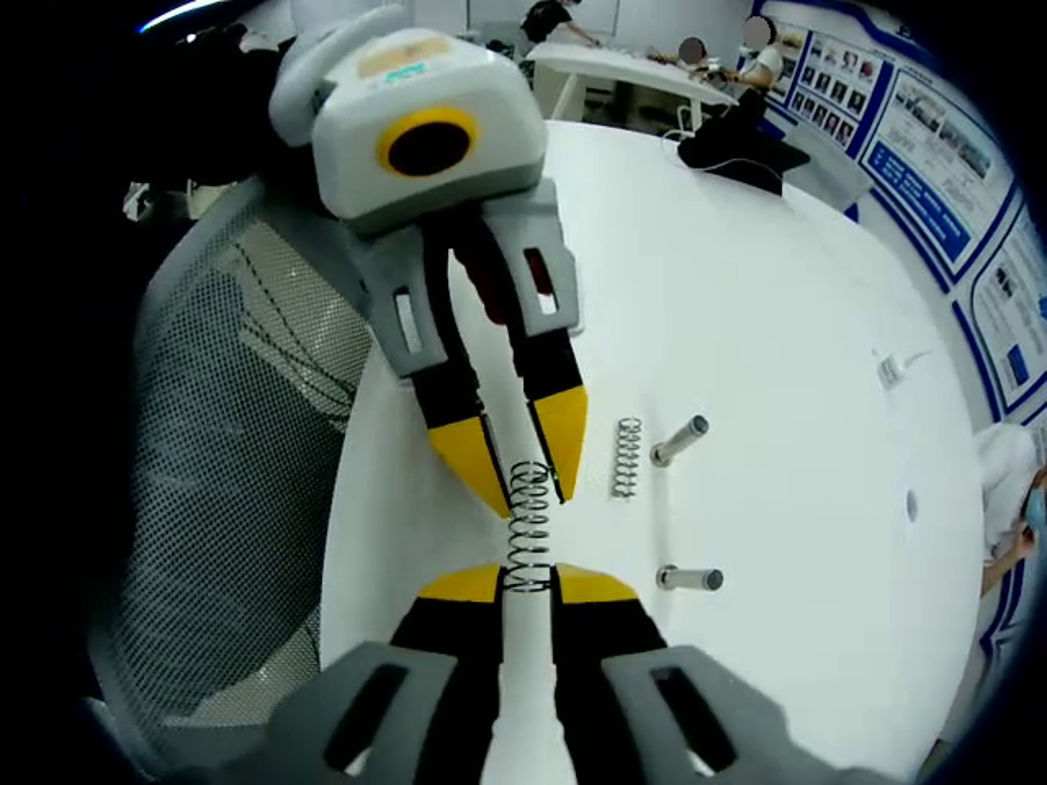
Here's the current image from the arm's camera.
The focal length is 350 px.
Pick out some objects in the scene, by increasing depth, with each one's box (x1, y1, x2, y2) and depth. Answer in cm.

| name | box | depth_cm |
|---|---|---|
| silver metal bolt | [656, 564, 723, 592] | 17.5 |
| silver metal bolt | [651, 415, 708, 468] | 20.9 |

